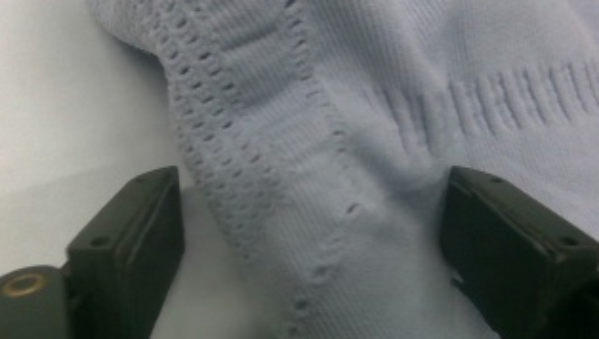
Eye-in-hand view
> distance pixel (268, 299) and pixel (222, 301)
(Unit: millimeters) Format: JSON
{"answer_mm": 24}
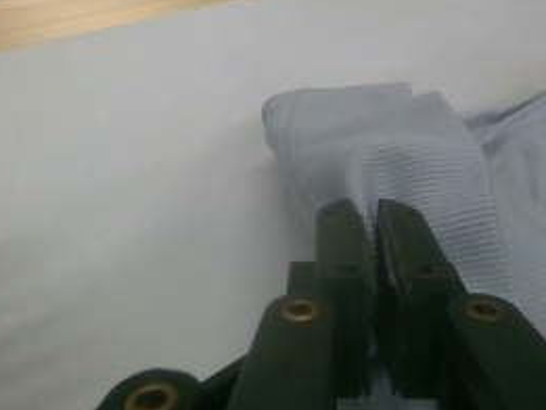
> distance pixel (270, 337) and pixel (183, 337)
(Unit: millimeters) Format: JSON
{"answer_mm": 143}
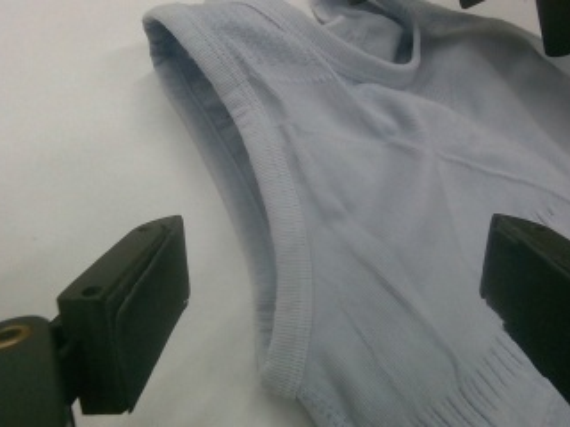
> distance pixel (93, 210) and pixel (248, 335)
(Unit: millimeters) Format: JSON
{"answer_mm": 89}
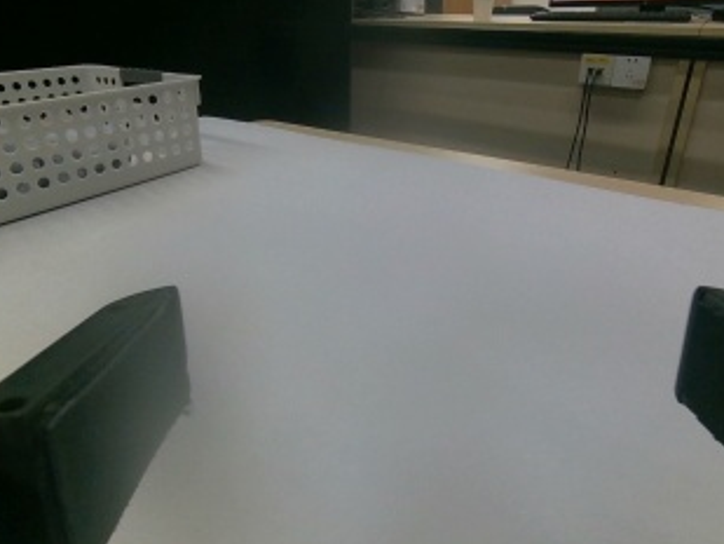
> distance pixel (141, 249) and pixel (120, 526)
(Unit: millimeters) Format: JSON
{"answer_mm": 214}
